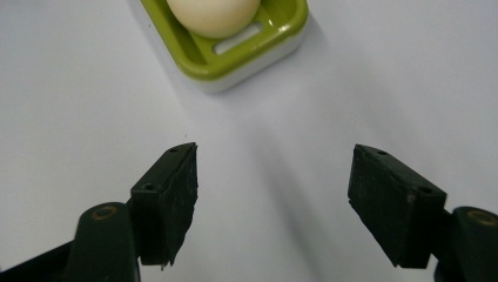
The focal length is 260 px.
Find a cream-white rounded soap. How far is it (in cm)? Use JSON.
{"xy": [215, 19], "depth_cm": 16.0}
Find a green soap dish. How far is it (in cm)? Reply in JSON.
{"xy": [216, 61], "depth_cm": 15.5}
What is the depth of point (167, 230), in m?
0.07
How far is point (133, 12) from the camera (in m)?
0.21
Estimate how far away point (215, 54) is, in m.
0.19
